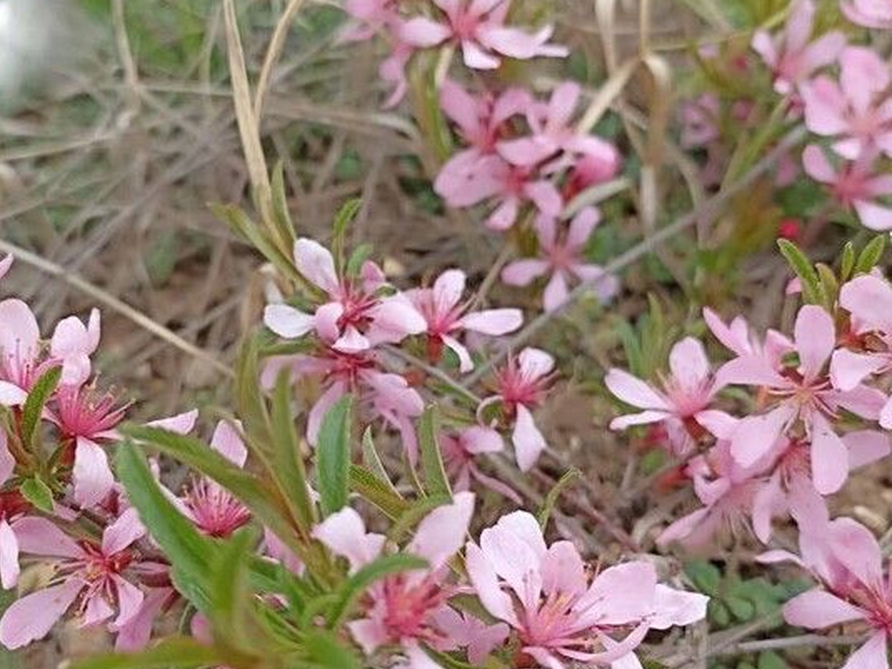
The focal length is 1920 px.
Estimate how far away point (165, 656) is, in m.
0.19
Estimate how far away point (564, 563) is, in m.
0.22
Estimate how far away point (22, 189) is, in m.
0.41
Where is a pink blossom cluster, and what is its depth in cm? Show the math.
Location: (404, 356)
Edges: (274, 302), (544, 439)
Size in the image = sqrt((544 - 274)^2 + (439 - 302)^2) = 303 px
Physical size: about 4.2 cm
Depth = focal length * physical size / size in the image = 1920 * 4.2 / 303 = 26.6 cm
